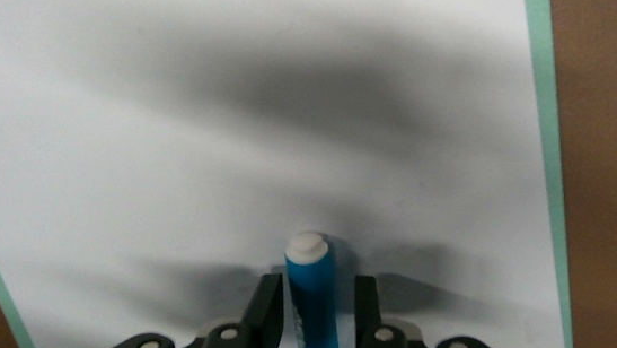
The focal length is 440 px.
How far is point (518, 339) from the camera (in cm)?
17.0
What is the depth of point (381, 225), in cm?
15.9
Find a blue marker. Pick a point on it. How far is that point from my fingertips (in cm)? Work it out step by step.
Where the fingertips would meet: pixel (321, 303), depth ≈ 16.4 cm
Blue marker: pixel (310, 266), depth ≈ 14.7 cm
Forward = object depth - fingertip depth = 14.7 - 16.4 = -1.7 cm
Right of the fingertips ≈ -0.3 cm
Down from the fingertips ≈ -1.9 cm
Distance = sqrt(forward^2 + right^2 + down^2) = sqrt((-1.7)^2 + (-0.3)^2 + (-1.9)^2) = 2.6 cm
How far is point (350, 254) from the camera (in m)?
0.16
